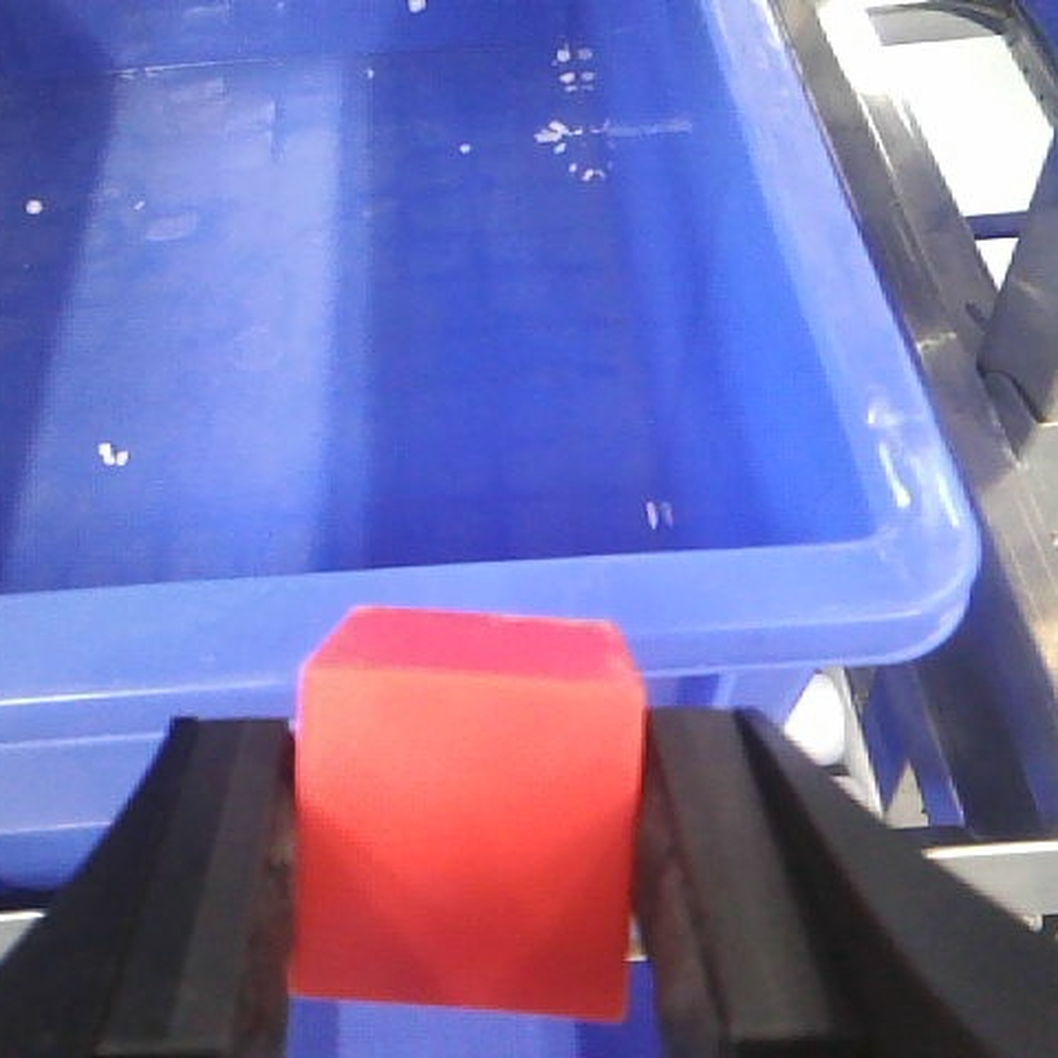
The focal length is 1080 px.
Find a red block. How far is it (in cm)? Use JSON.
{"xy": [470, 743], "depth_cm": 10.1}
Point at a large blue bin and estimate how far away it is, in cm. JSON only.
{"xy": [195, 329], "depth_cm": 47.4}
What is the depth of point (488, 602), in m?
0.191
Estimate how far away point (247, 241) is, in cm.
50.9
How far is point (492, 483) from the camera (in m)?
0.416
